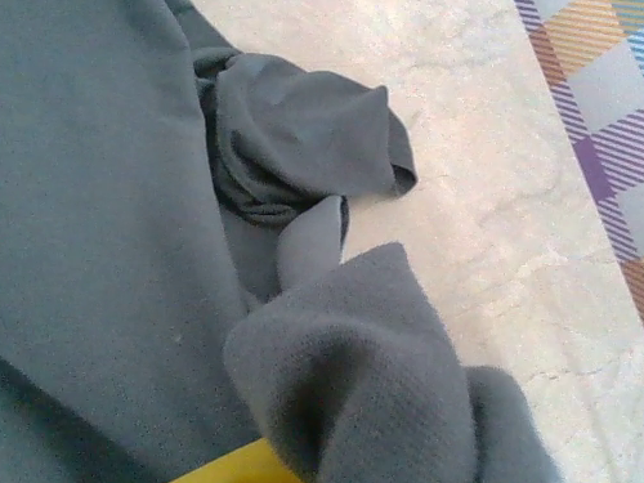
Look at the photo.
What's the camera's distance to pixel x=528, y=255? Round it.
Roughly 0.51 m

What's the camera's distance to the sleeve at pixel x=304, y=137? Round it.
Roughly 0.37 m

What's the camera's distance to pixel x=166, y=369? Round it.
Roughly 0.25 m

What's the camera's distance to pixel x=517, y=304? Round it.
Roughly 0.48 m

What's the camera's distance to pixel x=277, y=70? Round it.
Roughly 0.39 m

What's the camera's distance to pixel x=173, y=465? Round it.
Roughly 0.23 m

